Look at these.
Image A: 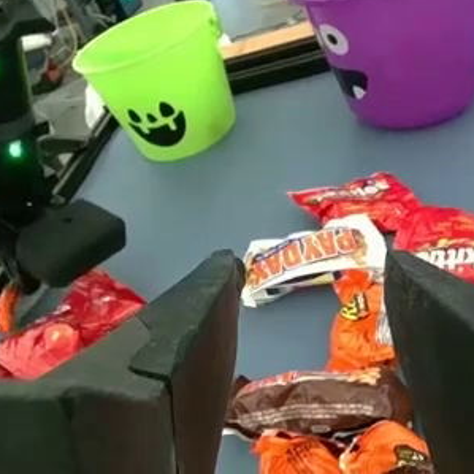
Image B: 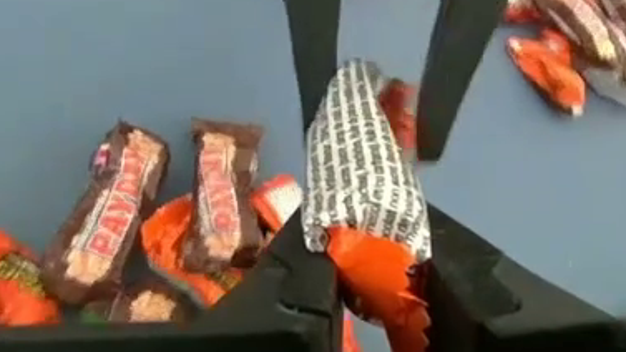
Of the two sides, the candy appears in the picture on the left.
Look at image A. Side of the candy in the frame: right.
